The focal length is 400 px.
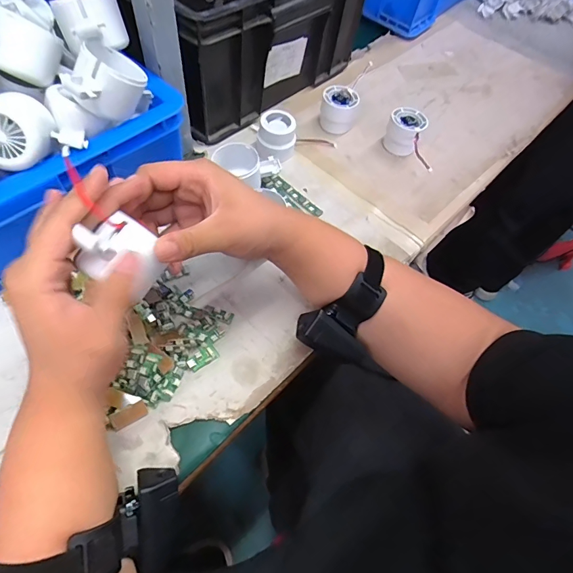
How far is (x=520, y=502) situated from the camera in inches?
10.37

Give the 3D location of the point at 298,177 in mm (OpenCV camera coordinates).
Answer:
(17, -151, 548)

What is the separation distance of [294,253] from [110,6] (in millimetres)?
286

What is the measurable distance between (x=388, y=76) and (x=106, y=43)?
1.633 feet

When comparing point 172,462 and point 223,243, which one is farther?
point 172,462

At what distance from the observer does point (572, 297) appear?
4.985 feet

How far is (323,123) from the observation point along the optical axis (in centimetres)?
60.8

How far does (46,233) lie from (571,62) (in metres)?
1.010

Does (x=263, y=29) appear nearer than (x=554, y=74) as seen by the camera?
Yes

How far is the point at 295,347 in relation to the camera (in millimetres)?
416

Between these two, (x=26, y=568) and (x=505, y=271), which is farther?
(x=505, y=271)

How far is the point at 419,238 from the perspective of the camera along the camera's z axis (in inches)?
20.36

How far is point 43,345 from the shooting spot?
0.824ft

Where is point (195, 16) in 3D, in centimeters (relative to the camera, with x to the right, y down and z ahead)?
(-9.6, -28.4, 41.6)

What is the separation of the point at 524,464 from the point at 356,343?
16.5 centimetres

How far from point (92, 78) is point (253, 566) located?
21.86 inches

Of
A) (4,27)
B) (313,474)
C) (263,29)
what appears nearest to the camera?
(4,27)

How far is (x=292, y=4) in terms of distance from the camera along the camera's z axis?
492 millimetres

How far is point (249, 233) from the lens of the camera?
1.064ft

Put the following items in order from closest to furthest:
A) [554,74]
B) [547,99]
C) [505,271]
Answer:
[547,99] < [554,74] < [505,271]

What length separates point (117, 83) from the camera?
0.351m

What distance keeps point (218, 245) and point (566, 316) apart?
1.613m

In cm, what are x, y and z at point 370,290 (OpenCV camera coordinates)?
(8.0, 0.3, 37.7)
